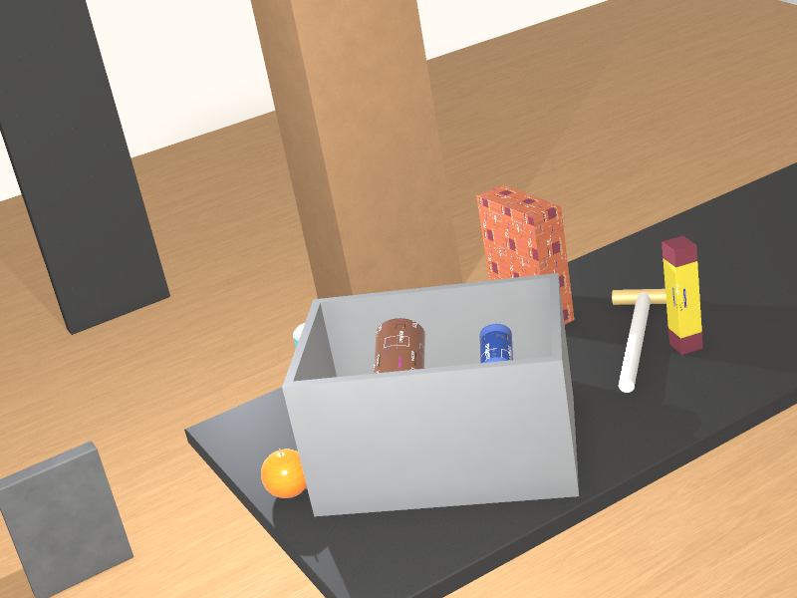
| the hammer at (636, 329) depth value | 6.4 feet |
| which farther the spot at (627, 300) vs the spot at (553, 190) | the spot at (553, 190) |
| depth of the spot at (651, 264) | 7.3 feet |
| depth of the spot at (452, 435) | 5.3 feet |
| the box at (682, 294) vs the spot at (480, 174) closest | the box at (682, 294) |
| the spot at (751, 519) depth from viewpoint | 8.9 feet |
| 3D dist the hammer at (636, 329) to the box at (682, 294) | 0.4 feet |
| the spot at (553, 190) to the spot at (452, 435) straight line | 10.5 feet |
